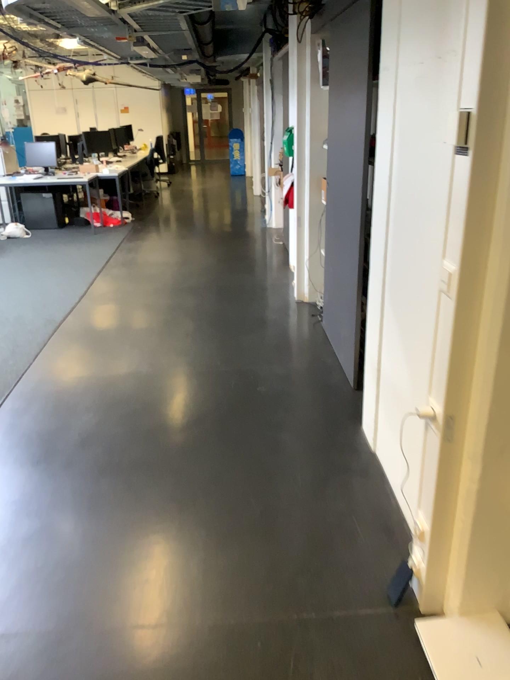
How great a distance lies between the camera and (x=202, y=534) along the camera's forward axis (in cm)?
222

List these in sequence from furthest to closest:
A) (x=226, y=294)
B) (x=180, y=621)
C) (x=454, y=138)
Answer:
(x=226, y=294)
(x=180, y=621)
(x=454, y=138)

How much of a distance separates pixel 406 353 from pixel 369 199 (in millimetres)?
964

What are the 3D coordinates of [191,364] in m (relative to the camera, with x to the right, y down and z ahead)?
(-0.40, 0.20, 3.68)

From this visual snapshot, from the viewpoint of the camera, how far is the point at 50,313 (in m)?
4.64

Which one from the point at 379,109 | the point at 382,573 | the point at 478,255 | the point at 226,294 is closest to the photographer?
the point at 478,255

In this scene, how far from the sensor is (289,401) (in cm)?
320

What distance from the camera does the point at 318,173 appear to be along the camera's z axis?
4316 mm

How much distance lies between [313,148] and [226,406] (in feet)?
7.27

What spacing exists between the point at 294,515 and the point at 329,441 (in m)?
0.58

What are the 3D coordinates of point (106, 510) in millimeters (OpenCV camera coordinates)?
(-612, 736, 2359)

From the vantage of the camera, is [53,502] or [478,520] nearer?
[478,520]

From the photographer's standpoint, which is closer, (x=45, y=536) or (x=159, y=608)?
(x=159, y=608)

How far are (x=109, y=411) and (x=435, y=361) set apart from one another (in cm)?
197

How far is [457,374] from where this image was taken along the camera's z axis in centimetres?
154

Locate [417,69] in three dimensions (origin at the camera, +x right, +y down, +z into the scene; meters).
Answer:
(0.54, -0.86, 1.87)

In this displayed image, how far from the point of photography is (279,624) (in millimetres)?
1820

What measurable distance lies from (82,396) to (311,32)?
9.54 feet

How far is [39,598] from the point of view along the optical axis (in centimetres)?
194

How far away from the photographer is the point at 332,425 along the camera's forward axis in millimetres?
2949

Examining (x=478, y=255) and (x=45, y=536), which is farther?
(x=45, y=536)

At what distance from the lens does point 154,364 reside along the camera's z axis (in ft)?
12.1

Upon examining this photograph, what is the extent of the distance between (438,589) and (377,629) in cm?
23
